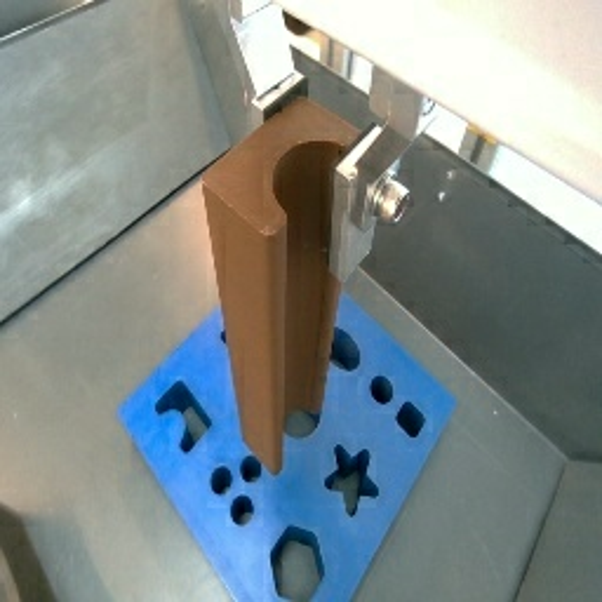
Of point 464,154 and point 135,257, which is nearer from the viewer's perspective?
point 464,154

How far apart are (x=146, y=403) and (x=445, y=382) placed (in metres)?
0.32

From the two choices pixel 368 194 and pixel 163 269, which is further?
pixel 163 269

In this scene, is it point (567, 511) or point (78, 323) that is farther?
point (78, 323)

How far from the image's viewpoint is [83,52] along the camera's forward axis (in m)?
0.44

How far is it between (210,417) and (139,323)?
15.9 cm

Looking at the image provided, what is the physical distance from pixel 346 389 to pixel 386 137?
0.27 m

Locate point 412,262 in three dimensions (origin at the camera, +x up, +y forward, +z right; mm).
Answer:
(34, 426, 138)

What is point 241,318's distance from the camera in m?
0.14

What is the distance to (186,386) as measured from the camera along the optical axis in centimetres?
35.1

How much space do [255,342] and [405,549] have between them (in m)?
0.28

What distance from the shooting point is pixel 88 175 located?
465 mm

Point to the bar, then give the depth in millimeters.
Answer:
(266, 306), 121 millimeters

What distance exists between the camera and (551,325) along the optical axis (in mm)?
344

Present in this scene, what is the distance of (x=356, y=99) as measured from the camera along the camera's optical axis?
1.356ft

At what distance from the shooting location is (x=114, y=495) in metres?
0.35

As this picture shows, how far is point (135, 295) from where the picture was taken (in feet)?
1.49

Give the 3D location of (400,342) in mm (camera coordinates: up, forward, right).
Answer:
(-37, 434, 126)
